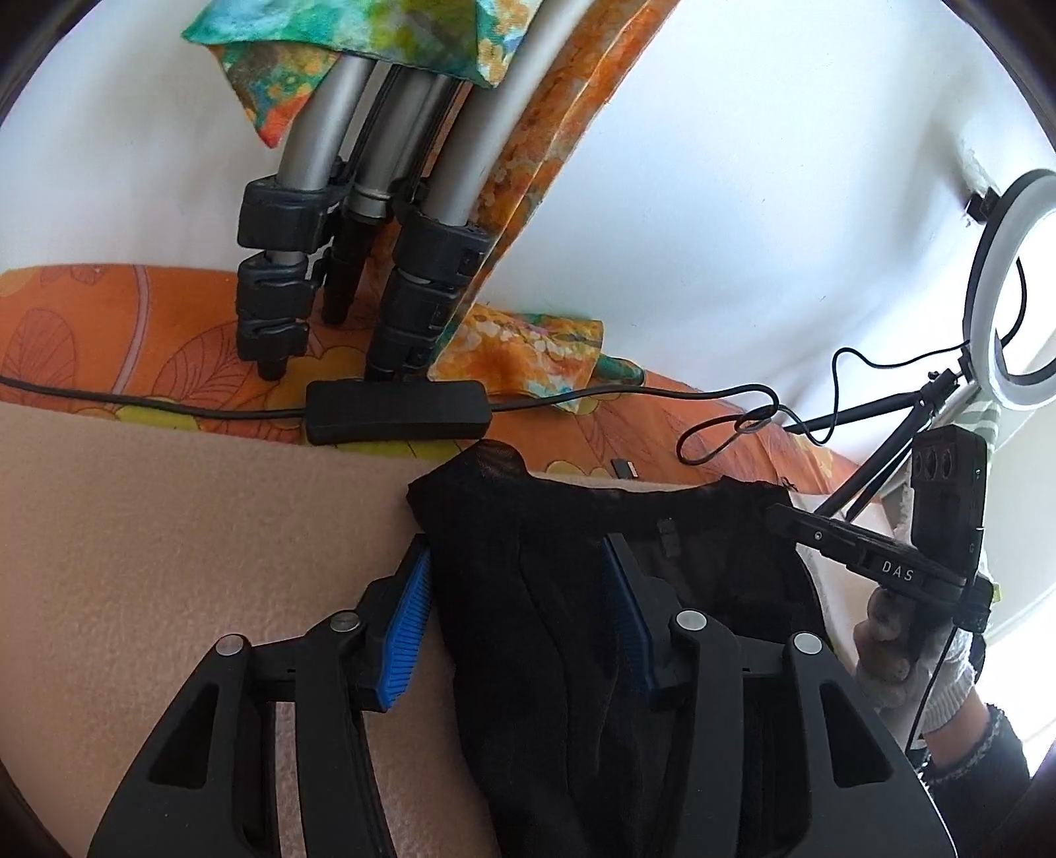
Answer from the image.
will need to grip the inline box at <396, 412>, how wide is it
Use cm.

2.1 cm

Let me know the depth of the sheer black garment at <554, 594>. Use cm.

11.2 cm

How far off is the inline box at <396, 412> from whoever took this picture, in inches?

5.2 in

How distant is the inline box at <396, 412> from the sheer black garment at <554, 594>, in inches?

3.1 in

